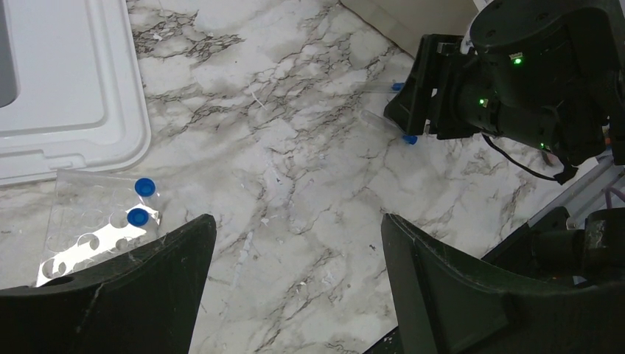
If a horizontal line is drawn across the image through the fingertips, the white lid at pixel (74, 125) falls above it.
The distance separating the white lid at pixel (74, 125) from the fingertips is 0.246 m.
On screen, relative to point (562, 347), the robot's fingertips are higher.
